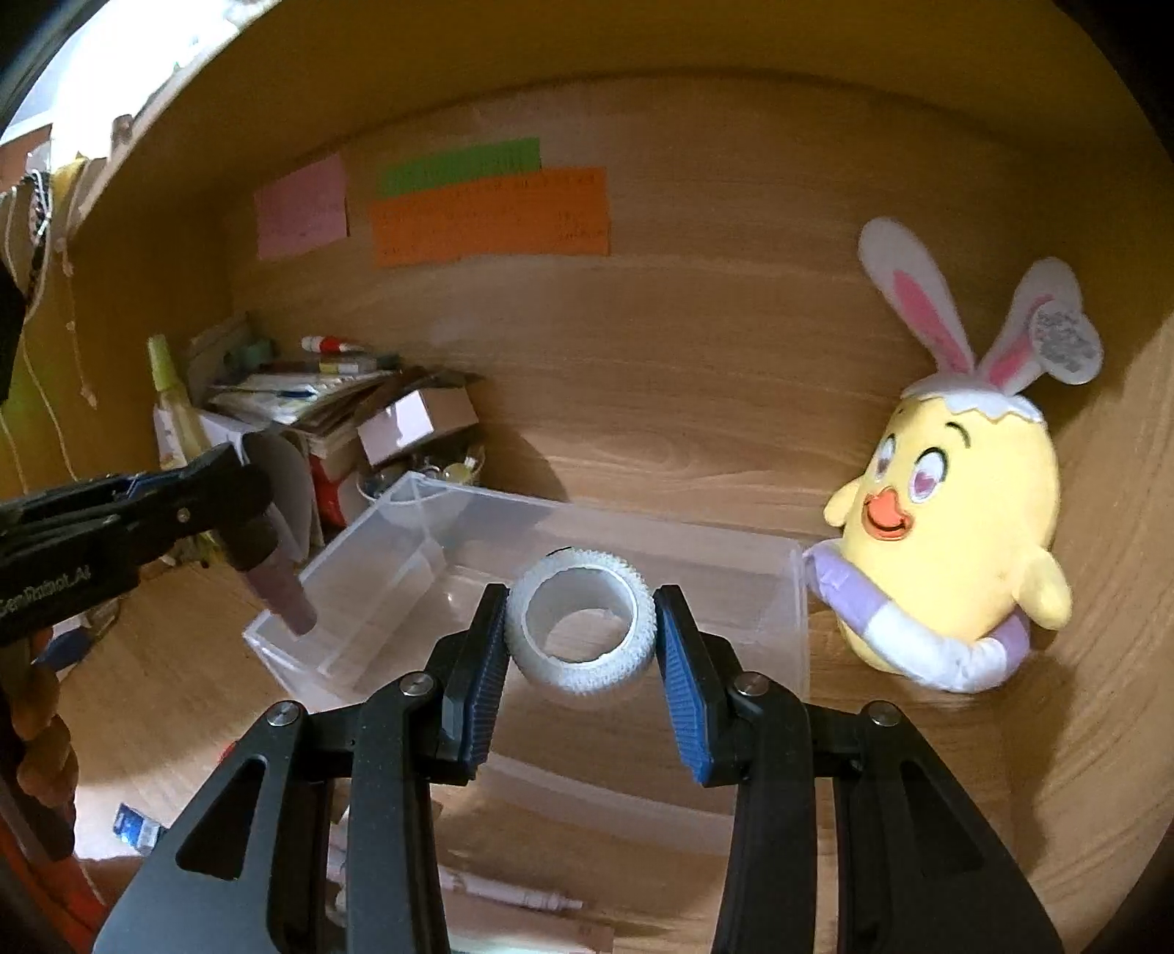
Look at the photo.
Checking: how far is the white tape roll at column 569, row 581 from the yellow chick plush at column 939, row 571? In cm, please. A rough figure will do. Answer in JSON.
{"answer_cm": 19}
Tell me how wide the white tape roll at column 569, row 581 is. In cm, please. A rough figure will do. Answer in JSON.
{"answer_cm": 4}
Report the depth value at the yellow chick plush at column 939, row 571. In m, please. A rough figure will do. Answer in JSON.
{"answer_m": 0.17}
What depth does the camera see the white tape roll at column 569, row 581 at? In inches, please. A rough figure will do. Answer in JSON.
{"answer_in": 5}
